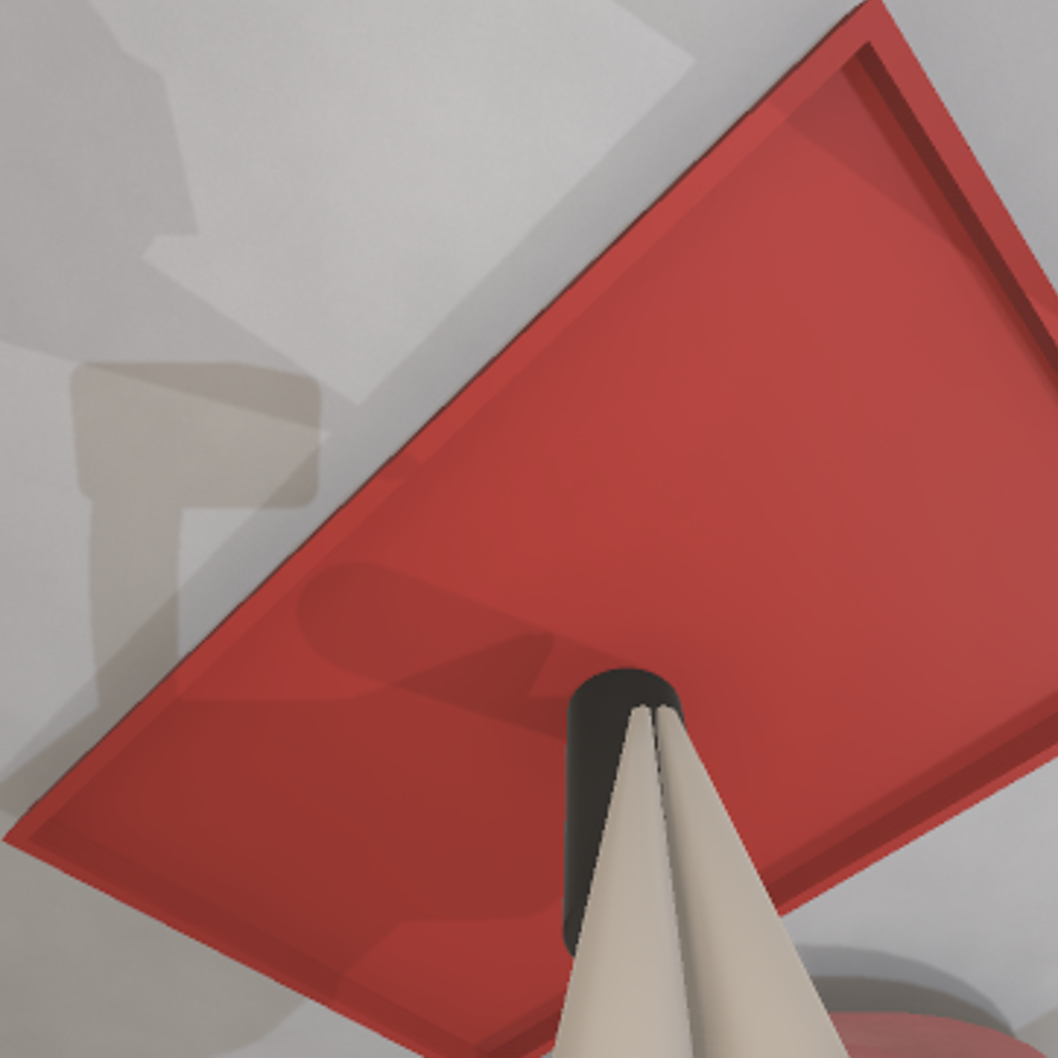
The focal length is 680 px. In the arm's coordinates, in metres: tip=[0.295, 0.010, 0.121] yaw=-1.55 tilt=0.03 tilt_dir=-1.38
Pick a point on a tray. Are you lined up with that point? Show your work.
Tray: pixel (699, 521)
Going straight down, the gripper lands at: (630, 559)
Offset right in the image ~ 0.016 m
Offset up in the image ~ 0.010 m
Image right, in the arm's axes = (cos(yaw), sin(yaw)) = (cos(-1.55), sin(-1.55)) = (0.021, -1.000)
Image up, in the arm's axes = (-sin(yaw), cos(yaw)) = (1.000, 0.021)
Move = offset right * image right + offset up * image up = 0.016 * (0.021, -1.000) + 0.010 * (1.000, 0.021) = (0.010, -0.016) m
New position = tip + move = (0.295, 0.010) + (0.010, -0.016) = (0.305, -0.006) m
Length of the move = sqrt(0.010**2 + (-0.016)**2) = 0.019 m
Lined up (within 0.02 m)? 0.019 < 0.02, so yes
